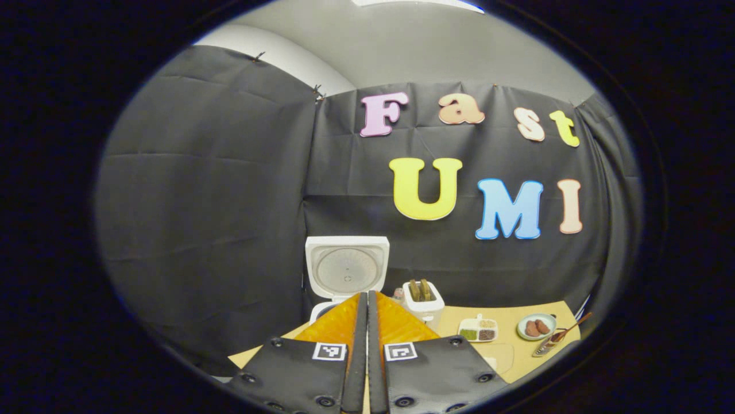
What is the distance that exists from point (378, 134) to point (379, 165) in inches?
9.21

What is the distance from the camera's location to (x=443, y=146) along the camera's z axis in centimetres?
84.2

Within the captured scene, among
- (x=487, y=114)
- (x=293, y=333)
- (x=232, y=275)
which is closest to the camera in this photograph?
(x=293, y=333)

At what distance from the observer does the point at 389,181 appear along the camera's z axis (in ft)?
3.100

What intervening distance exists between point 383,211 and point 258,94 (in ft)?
3.536

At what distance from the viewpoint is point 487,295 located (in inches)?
29.04

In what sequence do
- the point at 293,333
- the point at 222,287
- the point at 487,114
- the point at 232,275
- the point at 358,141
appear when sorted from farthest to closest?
the point at 358,141 → the point at 487,114 → the point at 232,275 → the point at 222,287 → the point at 293,333

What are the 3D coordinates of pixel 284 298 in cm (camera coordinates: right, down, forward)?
(-50.4, 59.7, 89.7)

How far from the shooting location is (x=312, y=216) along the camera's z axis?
1.109 meters

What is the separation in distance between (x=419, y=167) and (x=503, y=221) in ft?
1.719

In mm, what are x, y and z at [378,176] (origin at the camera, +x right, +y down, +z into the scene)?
(50, -211, 972)

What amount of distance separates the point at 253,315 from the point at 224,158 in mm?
905

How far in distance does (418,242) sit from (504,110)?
0.987 m

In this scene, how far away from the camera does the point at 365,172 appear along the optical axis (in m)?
1.003

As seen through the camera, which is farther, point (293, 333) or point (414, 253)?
point (414, 253)

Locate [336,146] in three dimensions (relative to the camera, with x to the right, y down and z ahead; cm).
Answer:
(-21.0, -46.5, 110.2)

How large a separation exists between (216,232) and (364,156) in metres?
0.895

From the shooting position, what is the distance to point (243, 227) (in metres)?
0.729

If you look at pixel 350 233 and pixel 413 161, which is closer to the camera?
pixel 413 161

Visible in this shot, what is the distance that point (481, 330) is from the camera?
46.3cm

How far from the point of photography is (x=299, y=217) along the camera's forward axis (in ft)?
3.568

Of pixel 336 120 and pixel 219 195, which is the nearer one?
pixel 219 195

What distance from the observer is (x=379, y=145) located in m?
0.993
